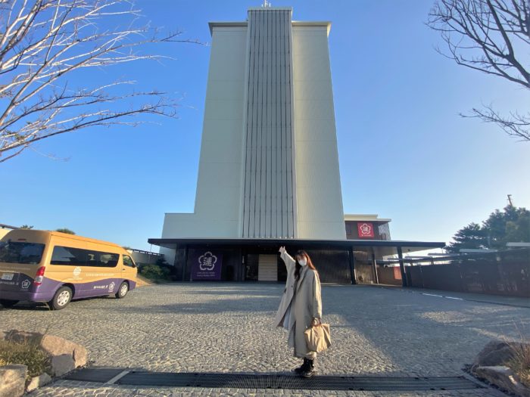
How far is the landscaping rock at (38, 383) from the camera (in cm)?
312.9
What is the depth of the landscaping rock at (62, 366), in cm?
346.9
